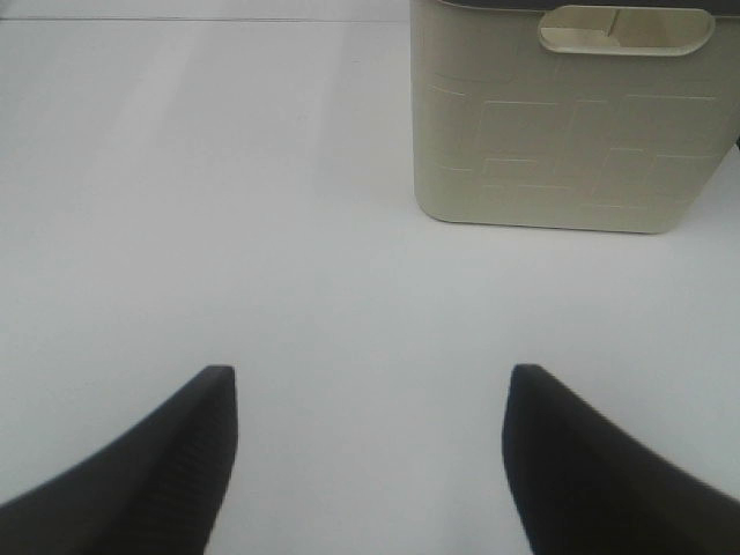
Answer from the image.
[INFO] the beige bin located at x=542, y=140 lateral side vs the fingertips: right
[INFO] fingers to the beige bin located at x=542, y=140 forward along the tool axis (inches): 11.4
